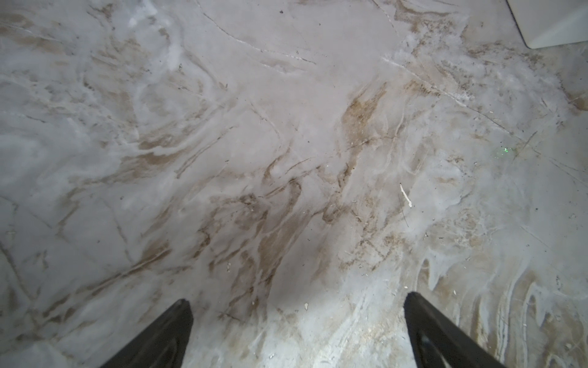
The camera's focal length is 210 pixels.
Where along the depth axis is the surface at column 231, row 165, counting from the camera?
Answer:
151mm
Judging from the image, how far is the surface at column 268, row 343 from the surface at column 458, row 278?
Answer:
148mm
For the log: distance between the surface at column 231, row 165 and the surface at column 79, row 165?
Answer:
100mm
